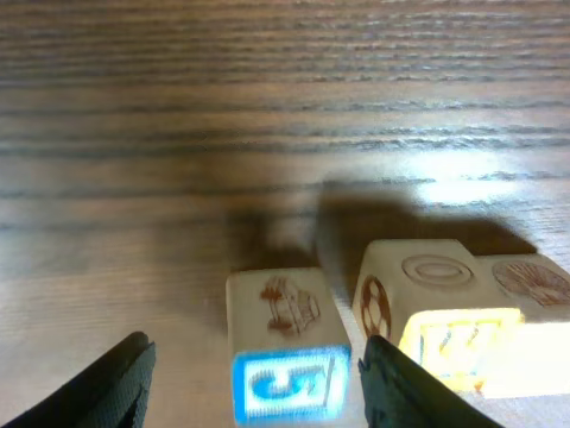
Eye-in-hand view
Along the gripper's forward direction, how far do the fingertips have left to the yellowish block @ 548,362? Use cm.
0.5 cm
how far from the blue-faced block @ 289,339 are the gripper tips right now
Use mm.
10 mm
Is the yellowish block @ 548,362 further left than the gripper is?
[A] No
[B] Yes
[A] No
